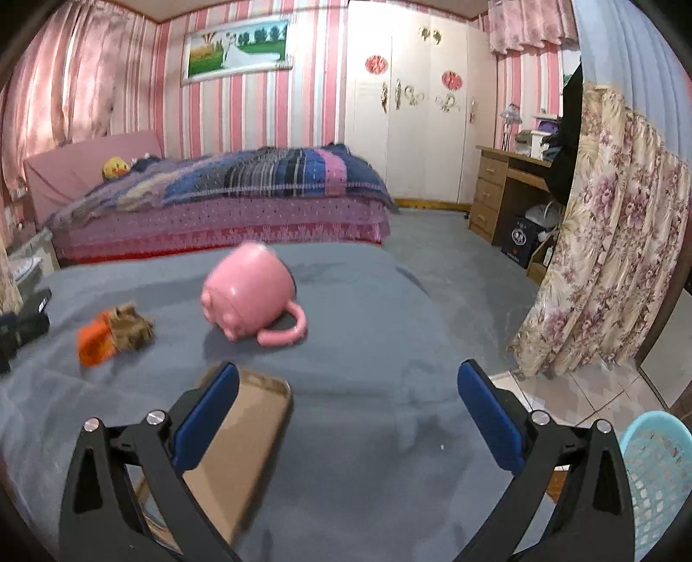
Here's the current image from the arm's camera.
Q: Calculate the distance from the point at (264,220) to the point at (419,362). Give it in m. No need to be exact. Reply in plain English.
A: Roughly 1.00 metres.
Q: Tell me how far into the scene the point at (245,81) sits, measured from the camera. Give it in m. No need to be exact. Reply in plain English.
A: About 2.14 metres.
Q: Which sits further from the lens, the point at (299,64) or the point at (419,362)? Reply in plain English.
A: Probably the point at (299,64).
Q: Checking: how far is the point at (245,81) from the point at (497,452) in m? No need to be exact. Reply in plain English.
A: Best guess: 3.29 metres.
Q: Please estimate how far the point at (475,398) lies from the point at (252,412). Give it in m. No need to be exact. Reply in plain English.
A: Just about 0.15 metres.
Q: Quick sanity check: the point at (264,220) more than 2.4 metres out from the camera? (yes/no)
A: No.
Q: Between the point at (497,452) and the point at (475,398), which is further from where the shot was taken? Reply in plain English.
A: The point at (475,398) is further.
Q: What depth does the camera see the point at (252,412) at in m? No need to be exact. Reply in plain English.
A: 0.16 metres or so.
